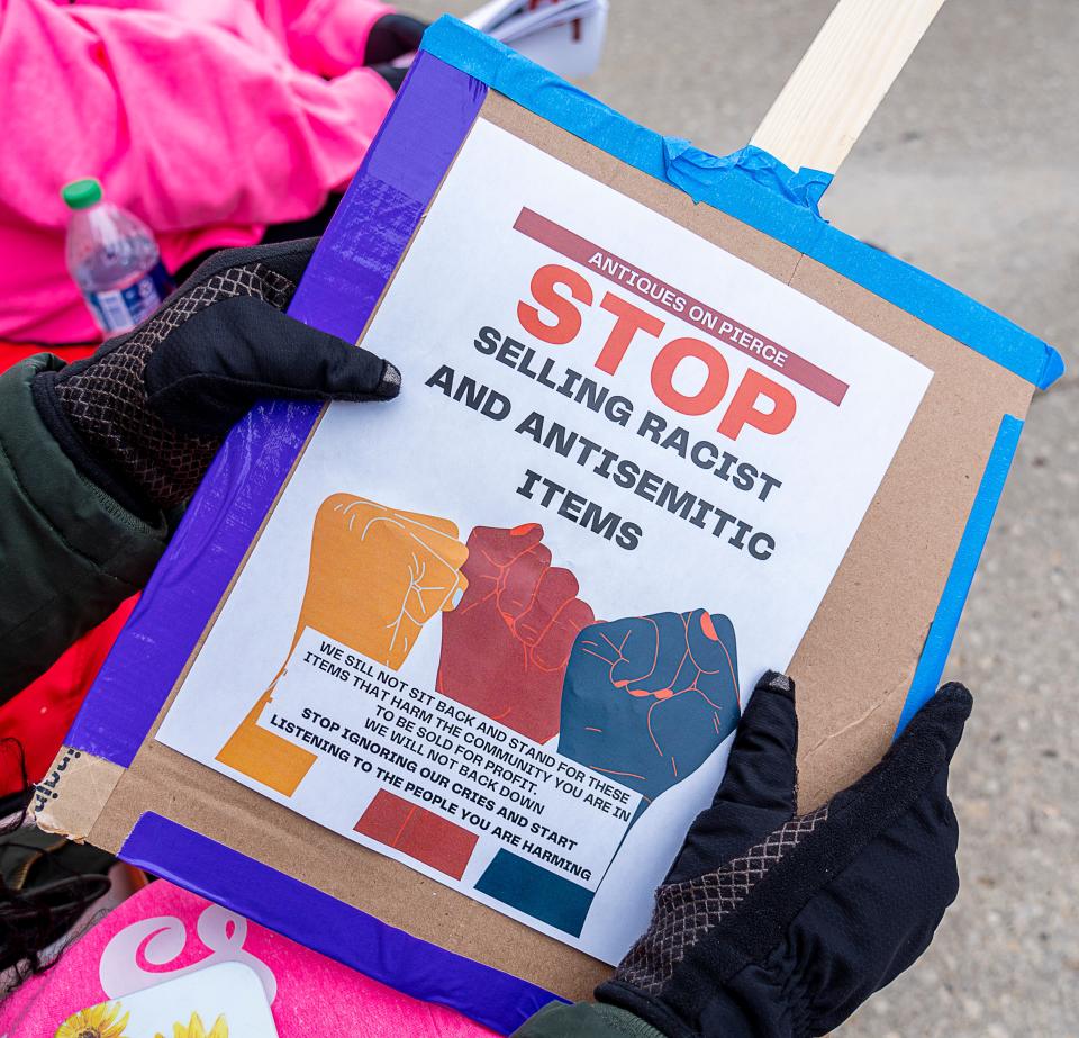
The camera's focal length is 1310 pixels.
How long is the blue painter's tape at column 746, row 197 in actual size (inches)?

12.2in

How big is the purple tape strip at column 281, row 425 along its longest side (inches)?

12.9in

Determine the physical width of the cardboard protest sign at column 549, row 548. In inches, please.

12.1in

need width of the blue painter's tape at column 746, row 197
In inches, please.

1.1in

